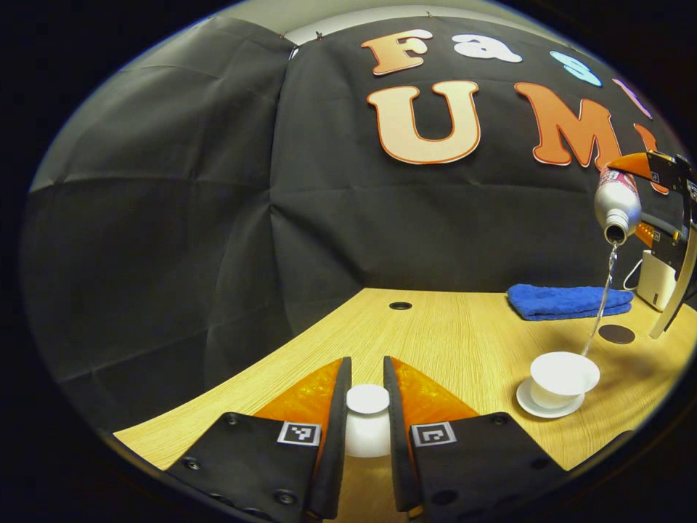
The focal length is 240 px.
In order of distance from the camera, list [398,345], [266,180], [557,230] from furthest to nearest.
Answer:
[266,180], [557,230], [398,345]

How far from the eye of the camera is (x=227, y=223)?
0.538 m

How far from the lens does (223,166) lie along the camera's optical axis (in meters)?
0.502

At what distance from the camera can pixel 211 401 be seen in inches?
7.33

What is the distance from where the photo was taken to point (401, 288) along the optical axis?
2.180ft

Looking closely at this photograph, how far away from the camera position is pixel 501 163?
0.453 meters

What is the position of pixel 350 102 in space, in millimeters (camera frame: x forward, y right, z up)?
(559, -5, 559)

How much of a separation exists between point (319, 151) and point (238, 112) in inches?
11.82

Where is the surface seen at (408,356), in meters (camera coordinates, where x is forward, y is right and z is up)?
(0.312, 0.088, -0.161)

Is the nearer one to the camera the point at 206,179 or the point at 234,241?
the point at 206,179

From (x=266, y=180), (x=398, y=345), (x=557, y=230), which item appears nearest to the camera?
(x=398, y=345)

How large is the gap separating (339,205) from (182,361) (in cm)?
62.9

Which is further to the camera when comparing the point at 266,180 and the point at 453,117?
the point at 266,180

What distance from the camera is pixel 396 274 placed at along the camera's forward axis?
0.655 metres

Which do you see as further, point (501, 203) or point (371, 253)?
point (371, 253)

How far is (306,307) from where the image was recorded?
74.1 cm

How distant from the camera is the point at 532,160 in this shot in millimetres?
409

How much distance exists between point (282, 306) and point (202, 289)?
11.88 inches

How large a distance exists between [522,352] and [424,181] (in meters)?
0.500

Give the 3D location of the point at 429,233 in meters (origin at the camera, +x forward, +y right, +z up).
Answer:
(0.589, 0.215, 0.086)

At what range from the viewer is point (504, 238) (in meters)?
0.514

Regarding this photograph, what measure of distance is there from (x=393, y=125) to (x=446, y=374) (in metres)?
0.666

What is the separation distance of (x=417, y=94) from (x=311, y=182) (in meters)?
0.445
